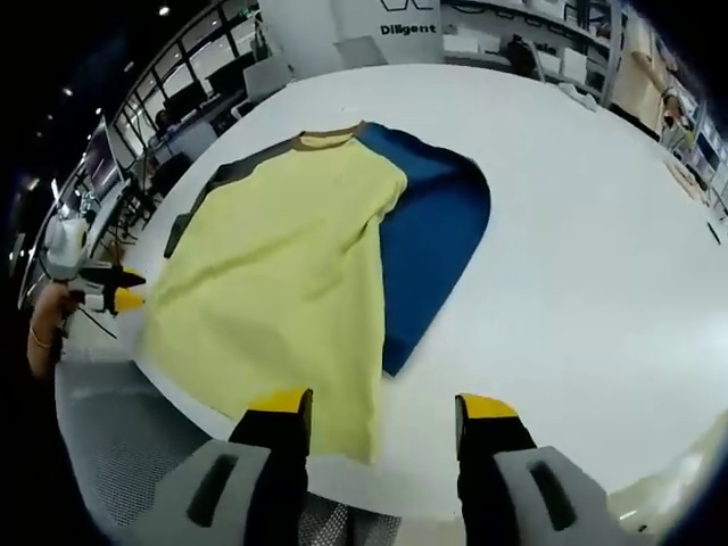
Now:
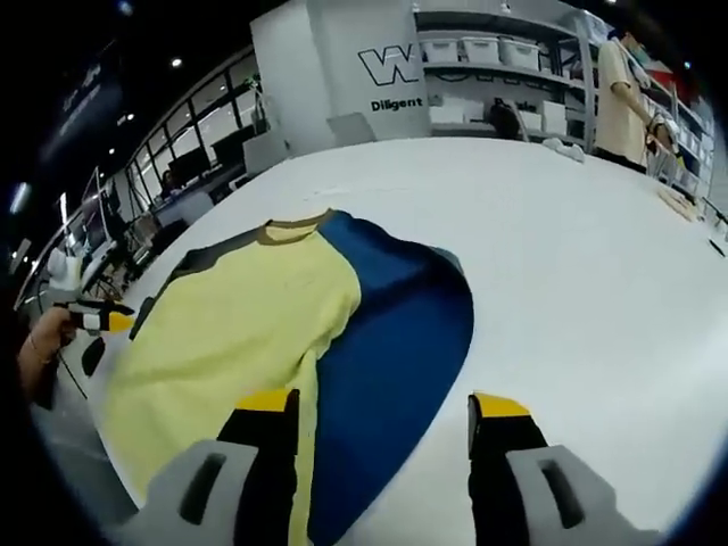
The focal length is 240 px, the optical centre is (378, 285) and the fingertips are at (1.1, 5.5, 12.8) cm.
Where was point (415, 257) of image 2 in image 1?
[447, 160]
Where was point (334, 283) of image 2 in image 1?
[382, 176]
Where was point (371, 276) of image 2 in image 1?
[412, 173]
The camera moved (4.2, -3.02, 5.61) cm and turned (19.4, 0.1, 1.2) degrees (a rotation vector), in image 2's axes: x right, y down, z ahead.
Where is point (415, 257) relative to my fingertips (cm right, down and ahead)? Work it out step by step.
Match in image 1: (447, 160)
Lens distortion: too large to triangulate
Depth ≈ 21.4 cm
Right of the camera = (x - centre x) × depth / focal length = (415 - 378) × 21.4 / 240 = 3.3 cm
Down from the camera = (y - centre y) × depth / focal length = (257 - 285) × 21.4 / 240 = -2.5 cm
Offset = (right, down, depth) - fingertips = (3.3, -2.5, 21.4) - (1.1, 5.5, 12.8) = (2.2, -8.0, 8.6) cm
Between the fingers? no
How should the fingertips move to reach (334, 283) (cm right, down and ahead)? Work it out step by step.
Match in image 1: (382, 176)
Lens distortion: small
Without the rotation = (382, 176) rotated by (-19.4, -0.1, -1.2) degrees = (380, 264)
Shift in x = 380 - 334 = 46 px
Pixels from centre = 380 - 378 = 2 px
Depth = (focal length × move right - pixels from centre × move ahead) / shift = (240 × 4.2 - 2 × 5.61) / 46 = (1008 - 11.22) / 46 = 996.78 / 46 = 21.7 cm
Right of the camera = (x - centre x) × depth / focal length = (334 - 378) × 21.7 / 240 = -4.0 cm
Down from the camera = (y - centre y) × depth / focal length = (283 - 285) × 21.7 / 240 = -0.2 cm
Offset = (right, down, depth) - fingertips = (-4.0, -0.2, 21.7) - (1.1, 5.5, 12.8) = (-5.1, -5.7, 8.9) cm
Between the fingers? no
